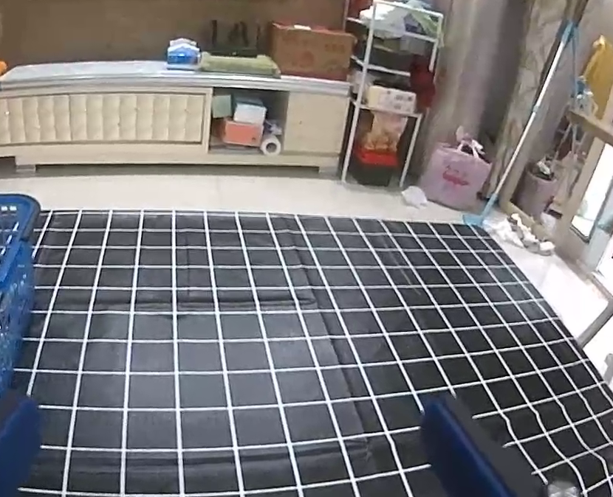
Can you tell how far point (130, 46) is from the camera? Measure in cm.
179.3cm
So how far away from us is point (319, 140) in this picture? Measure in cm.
196.5cm
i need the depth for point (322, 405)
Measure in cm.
44.5cm
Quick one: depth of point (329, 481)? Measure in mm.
368mm
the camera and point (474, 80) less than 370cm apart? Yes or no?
yes
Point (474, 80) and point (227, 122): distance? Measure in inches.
45.3in
